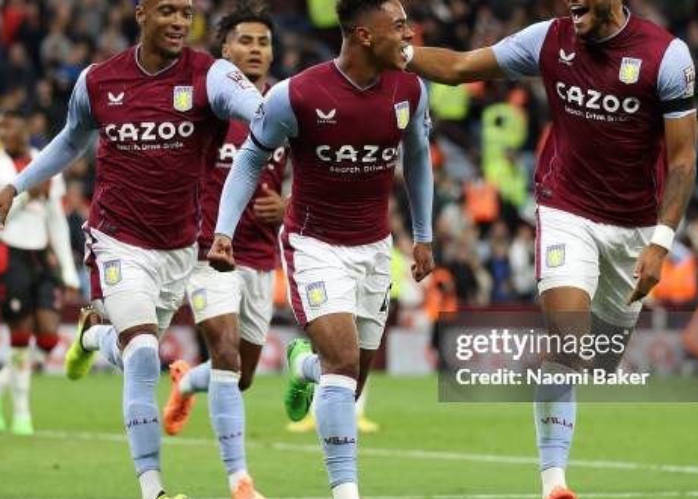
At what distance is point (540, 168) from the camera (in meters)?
20.6

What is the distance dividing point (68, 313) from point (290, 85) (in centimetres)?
3260

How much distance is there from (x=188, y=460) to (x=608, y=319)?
28.8 feet

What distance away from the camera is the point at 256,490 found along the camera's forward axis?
23986 mm

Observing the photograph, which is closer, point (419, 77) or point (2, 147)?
point (419, 77)

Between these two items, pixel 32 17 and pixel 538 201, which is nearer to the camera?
pixel 538 201

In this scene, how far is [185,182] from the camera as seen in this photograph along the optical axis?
2092 cm

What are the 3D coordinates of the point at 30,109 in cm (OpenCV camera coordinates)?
(-461, -203, 5666)

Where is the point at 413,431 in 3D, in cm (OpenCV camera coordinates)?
(60, 170, 3653)

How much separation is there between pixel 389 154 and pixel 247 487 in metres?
3.20

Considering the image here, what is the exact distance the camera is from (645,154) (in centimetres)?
2009

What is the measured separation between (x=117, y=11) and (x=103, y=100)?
138 ft

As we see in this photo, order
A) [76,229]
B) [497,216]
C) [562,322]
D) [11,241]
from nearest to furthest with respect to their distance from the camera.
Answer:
1. [562,322]
2. [11,241]
3. [76,229]
4. [497,216]

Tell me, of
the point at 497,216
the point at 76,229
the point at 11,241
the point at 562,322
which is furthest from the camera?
the point at 497,216

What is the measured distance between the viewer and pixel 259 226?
81.7 ft

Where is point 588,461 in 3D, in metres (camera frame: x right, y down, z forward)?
(1.86, 1.65, 30.34)

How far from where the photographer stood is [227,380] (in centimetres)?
2336

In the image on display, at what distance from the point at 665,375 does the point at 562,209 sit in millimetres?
33976

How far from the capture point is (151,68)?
68.5 feet

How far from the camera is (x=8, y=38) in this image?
61.0 meters

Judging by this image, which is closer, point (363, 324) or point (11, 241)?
point (363, 324)

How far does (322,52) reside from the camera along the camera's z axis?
68.7 m

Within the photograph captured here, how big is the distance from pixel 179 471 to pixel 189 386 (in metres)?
2.42
